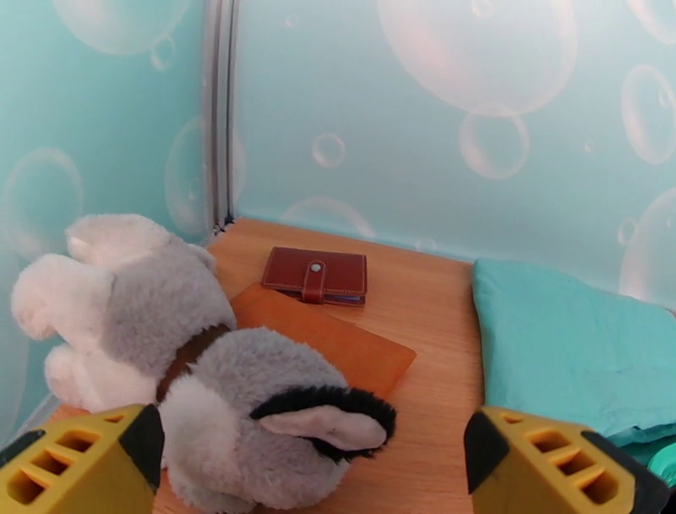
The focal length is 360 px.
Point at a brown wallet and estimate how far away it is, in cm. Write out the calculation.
Pixel: (311, 276)
Edges: (263, 272), (366, 281)
Size in the image = √((366 - 263)² + (281 - 272)²) = 103 px
True size ≈ 10.6 cm
Distance = focal length · true size / size in the image = 360 · 10.6 / 103 = 37.0 cm
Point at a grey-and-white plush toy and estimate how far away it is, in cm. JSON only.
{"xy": [266, 425], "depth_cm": 13.8}
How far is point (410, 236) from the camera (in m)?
0.506
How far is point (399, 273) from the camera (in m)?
0.412
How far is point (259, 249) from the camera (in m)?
0.440
